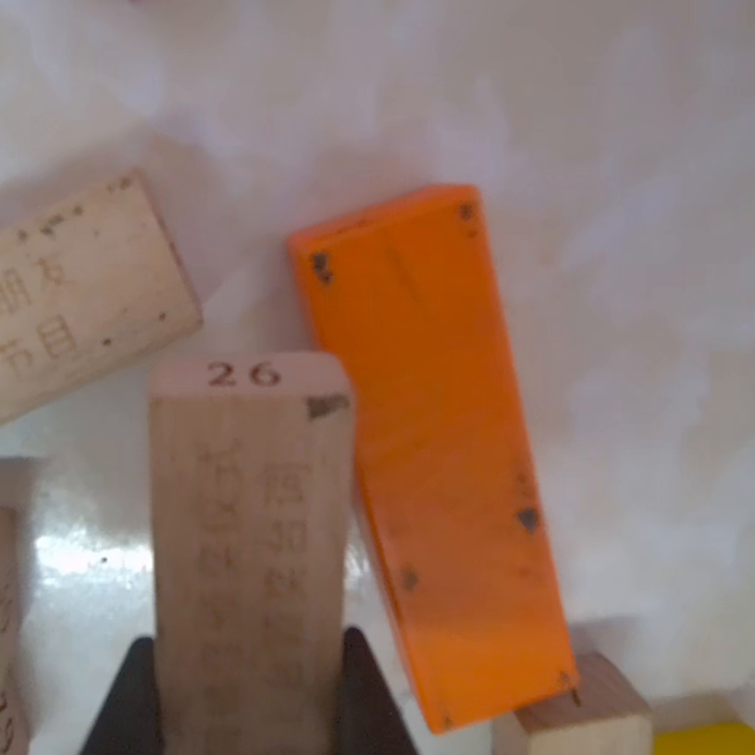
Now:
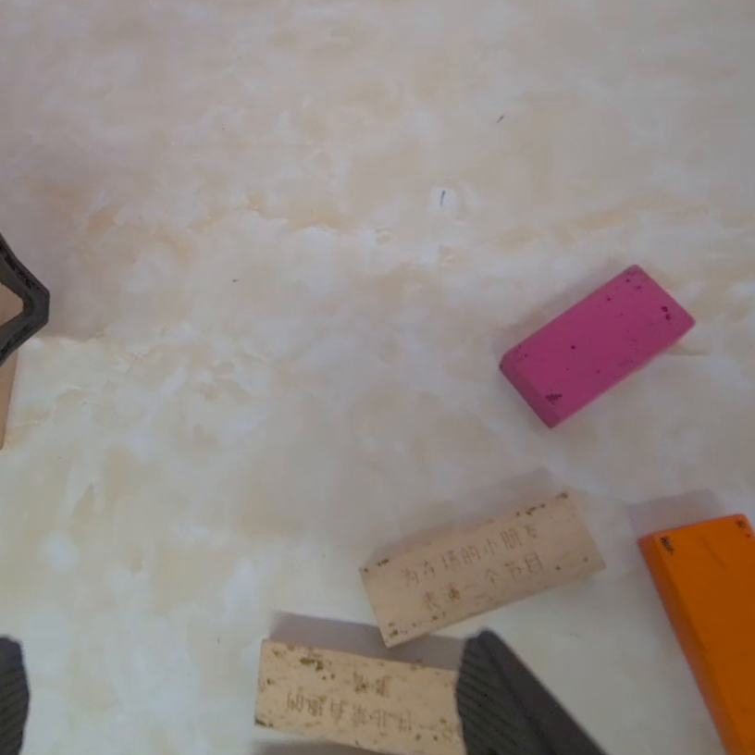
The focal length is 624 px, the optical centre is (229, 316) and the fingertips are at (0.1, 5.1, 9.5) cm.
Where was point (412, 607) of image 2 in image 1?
out of view
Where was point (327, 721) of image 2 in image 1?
out of view
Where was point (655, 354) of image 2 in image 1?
out of view
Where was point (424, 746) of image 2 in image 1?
out of view
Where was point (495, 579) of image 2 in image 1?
out of view
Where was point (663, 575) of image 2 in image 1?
[313, 318]
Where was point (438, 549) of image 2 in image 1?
out of view
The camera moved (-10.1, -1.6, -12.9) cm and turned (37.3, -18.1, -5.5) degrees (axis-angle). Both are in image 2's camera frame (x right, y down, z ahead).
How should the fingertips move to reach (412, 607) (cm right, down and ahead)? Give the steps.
Match in image 1: out of view, so can't triangulate
Depth by eye ≈ 20.9 cm
Right of the camera ≈ 6.1 cm
Down from the camera ≈ 9.1 cm
From the fingertips = (right, down, depth) - fingertips = (6.1, 9.1, 20.9) - (0.1, 5.1, 9.5) = (6.0, 4.0, 11.4) cm
If I closed now, would that point be between the fingertips? no
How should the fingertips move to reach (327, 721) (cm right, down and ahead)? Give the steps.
Match in image 1: out of view, so can't triangulate
Depth by eye ≈ 20.2 cm
Right of the camera ≈ 3.2 cm
Down from the camera ≈ 12.2 cm
From the fingertips = (right, down, depth) - fingertips = (3.2, 12.2, 20.2) - (0.1, 5.1, 9.5) = (3.1, 7.1, 10.7) cm
If I closed now, would that point be between the fingertips? no
